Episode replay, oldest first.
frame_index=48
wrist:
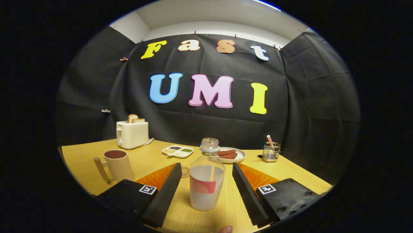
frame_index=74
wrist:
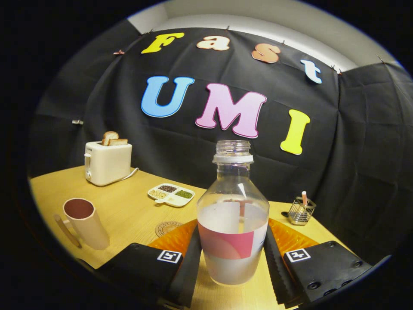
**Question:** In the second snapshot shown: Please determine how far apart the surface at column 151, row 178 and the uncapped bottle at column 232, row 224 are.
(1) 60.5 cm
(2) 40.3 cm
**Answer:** 1

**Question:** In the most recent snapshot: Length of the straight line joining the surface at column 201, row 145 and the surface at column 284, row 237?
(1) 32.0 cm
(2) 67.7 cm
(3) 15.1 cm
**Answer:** 2

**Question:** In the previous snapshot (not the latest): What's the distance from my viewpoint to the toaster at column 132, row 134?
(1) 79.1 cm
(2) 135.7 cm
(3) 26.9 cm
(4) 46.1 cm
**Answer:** 4

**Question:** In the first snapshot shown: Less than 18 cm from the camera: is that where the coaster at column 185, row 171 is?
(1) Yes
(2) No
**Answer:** 2

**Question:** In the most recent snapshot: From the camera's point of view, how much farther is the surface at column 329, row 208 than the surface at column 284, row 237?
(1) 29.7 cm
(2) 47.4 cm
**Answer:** 2

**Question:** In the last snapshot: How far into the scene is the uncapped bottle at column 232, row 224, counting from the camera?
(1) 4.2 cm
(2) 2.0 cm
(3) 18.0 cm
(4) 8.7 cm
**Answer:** 4

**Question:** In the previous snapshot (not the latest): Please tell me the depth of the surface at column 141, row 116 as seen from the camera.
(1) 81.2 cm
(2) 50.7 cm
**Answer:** 1

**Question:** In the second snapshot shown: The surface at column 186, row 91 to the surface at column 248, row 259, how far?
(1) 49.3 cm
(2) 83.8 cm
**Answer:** 2

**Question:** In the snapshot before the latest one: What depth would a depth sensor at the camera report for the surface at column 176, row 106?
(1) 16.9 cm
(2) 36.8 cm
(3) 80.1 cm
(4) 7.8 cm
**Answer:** 3

